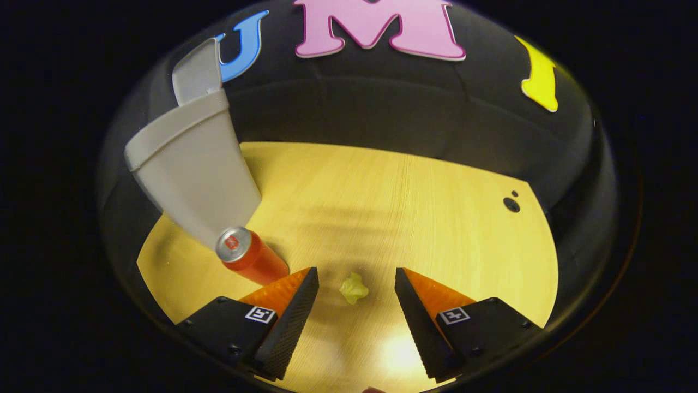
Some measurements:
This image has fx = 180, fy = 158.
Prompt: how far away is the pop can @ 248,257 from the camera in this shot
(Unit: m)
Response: 0.171

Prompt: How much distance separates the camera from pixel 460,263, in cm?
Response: 27.1

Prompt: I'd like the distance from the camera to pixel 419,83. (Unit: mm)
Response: 316

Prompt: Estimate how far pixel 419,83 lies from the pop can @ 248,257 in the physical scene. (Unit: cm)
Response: 52.6

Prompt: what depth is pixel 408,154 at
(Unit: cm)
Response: 52.4

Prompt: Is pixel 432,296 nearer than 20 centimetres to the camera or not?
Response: Yes.

